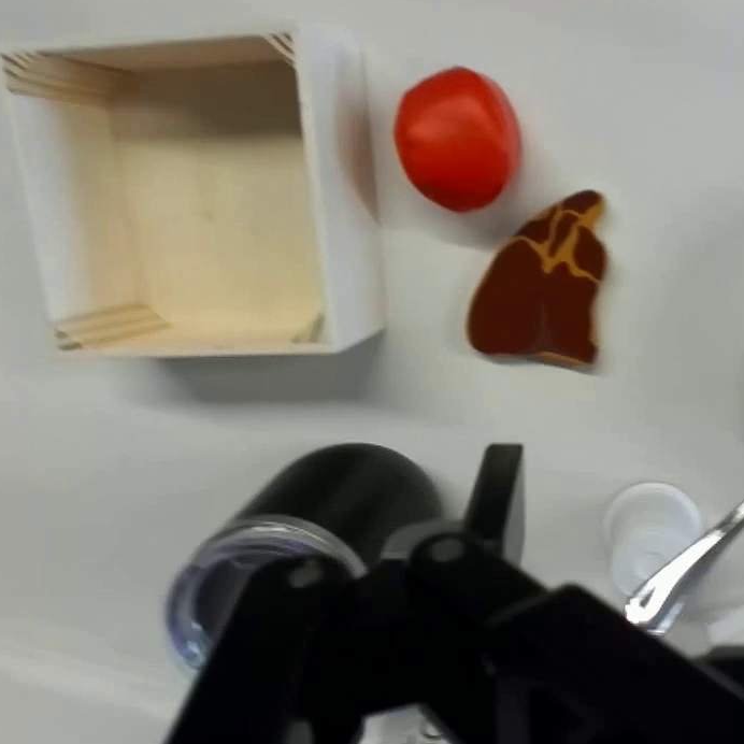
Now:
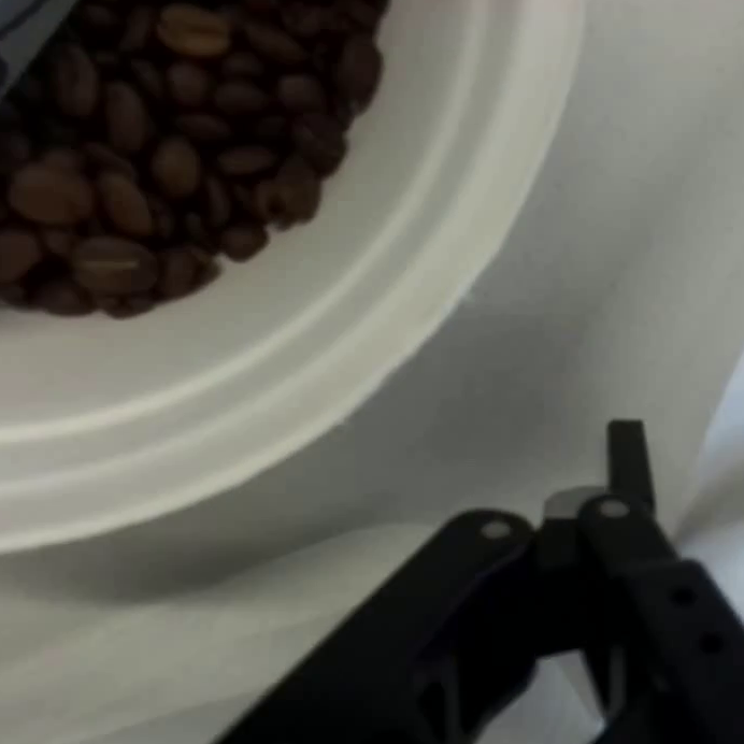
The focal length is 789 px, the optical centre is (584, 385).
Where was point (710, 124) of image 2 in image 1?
out of view
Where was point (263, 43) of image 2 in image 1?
out of view
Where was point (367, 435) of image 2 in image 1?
out of view
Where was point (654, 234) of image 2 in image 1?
out of view
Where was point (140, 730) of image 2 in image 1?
out of view
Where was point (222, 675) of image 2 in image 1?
out of view
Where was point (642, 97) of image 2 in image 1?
out of view
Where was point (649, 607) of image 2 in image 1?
on the gripper
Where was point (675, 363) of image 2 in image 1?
out of view
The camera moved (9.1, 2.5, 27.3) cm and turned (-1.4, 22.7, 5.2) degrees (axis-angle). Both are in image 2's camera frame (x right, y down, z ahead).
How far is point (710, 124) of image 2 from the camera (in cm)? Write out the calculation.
Same point in image 1: out of view, so can't triangulate
Estimated depth ~ 16.6 cm
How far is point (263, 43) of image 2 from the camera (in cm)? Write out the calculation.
Same point in image 1: out of view, so can't triangulate
Estimated depth ~ 12.8 cm
